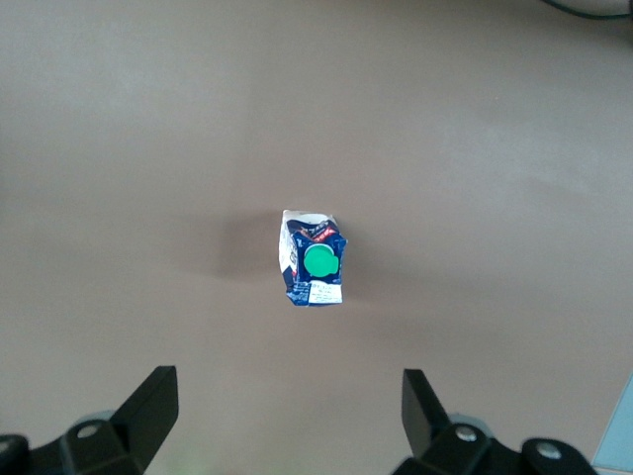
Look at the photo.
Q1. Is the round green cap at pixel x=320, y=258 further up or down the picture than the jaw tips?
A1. up

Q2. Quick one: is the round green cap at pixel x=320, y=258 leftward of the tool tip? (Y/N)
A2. N

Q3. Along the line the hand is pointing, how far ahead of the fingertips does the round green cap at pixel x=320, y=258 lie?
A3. roughly 0.234 meters

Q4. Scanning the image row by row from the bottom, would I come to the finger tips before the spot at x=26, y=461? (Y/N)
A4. N

